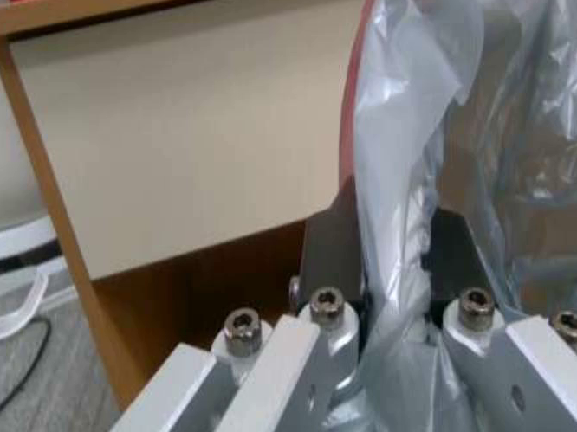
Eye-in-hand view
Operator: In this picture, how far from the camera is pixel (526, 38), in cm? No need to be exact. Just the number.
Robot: 12
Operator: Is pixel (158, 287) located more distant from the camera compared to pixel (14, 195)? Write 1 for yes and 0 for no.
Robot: 0
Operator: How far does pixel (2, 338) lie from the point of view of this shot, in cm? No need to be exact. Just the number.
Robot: 86
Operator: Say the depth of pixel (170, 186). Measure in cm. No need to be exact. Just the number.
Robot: 35
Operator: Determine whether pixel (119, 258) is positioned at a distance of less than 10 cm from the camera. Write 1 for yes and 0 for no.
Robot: 0
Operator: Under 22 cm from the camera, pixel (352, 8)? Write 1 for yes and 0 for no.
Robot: 0
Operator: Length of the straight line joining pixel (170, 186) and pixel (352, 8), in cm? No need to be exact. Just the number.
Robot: 17
